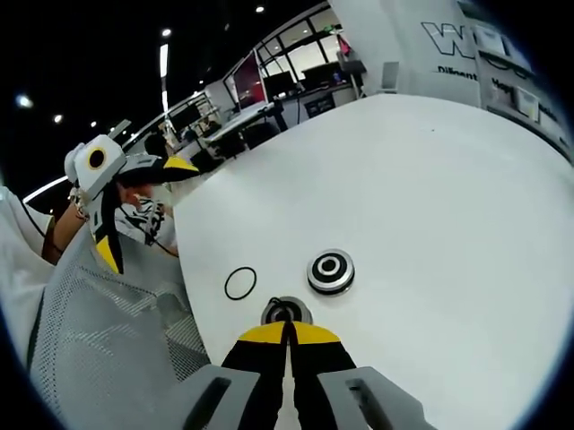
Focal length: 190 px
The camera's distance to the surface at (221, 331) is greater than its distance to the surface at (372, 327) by 42 millimeters.
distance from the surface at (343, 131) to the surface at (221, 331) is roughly 512 millimeters
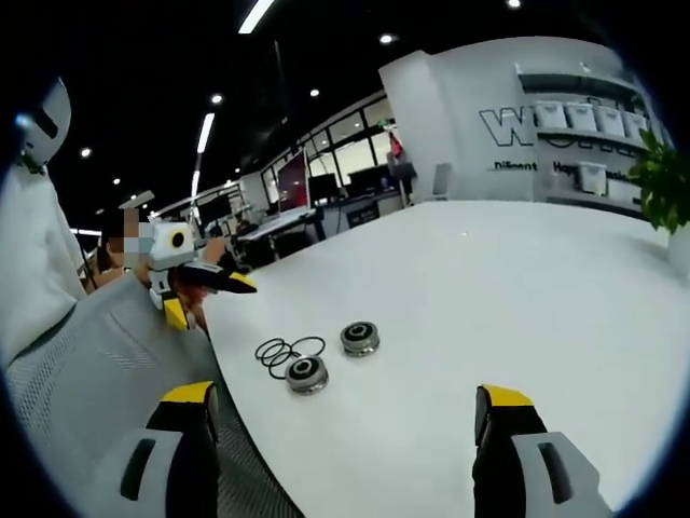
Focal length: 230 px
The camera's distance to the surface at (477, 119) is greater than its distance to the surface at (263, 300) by 1192 millimeters.
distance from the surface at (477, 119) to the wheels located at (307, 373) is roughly 2575 millimeters
